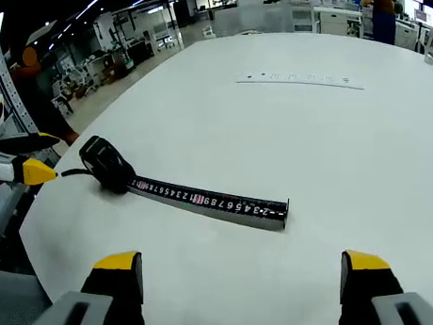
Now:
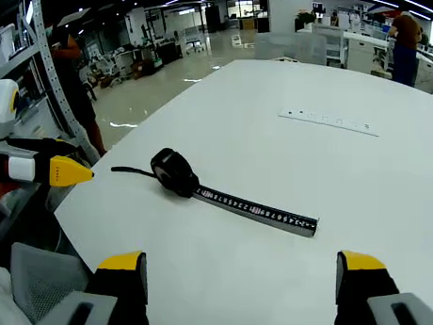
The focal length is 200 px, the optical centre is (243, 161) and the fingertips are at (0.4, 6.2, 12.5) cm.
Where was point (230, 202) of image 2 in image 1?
[166, 191]
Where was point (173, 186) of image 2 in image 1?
[107, 181]
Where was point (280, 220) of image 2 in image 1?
[230, 210]
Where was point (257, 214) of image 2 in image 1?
[199, 204]
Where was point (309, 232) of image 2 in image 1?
[274, 223]
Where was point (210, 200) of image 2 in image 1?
[145, 192]
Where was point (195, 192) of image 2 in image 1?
[130, 185]
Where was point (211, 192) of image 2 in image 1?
[146, 182]
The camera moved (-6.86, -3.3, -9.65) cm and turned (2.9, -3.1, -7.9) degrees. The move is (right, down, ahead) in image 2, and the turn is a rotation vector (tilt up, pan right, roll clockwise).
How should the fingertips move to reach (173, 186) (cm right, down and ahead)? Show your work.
Same point in image 1: (107, 181)
Lens distortion: too large to triangulate
Depth by eye ~ 35.8 cm
Right of the camera ~ -13.2 cm
Down from the camera ~ 4.7 cm
From the fingertips = (right, down, depth) - fingertips = (-13.2, 4.7, 35.8) - (0.4, 6.2, 12.5) = (-13.6, -1.5, 23.3) cm
Between the fingers? no
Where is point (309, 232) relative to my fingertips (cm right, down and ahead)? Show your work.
Same point in image 1: (274, 223)
Lens distortion: too large to triangulate
Depth by eye ~ 28.4 cm
Right of the camera ~ 10.1 cm
Down from the camera ~ 11.1 cm
From the fingertips = (right, down, depth) - fingertips = (10.1, 11.1, 28.4) - (0.4, 6.2, 12.5) = (9.7, 4.9, 15.9) cm
Between the fingers? no
